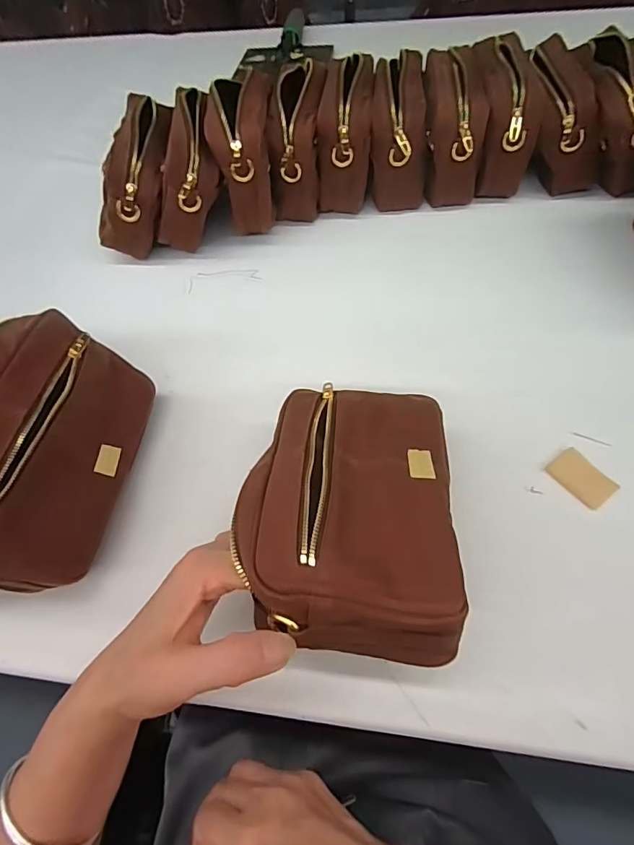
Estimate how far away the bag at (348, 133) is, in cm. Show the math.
Edges: (347, 56), (340, 214)
True size ≈ 19.3 cm
Size in pixels = √((347 − 340)² + (214 − 56)²) = 158 px
Focal length ≈ 430 px
Distance = focal length × true size / size in pixels = 430 × 19.3 / 158 = 52.5 cm
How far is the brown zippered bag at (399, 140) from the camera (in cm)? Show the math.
Edges: (402, 50), (402, 211)
True size ≈ 20.2 cm
Size in pixels = 211 − 50 = 161 px
Distance = focal length × true size / size in pixels = 430 × 20.2 / 161 = 54.0 cm
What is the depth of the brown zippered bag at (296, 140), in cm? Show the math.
Edges: (301, 59), (289, 221)
True size ≈ 20.1 cm
Size in pixels = √((301 − 289)² + (221 − 59)²) = 162 px
Distance = focal length × true size / size in pixels = 430 × 20.1 / 162 = 53.4 cm
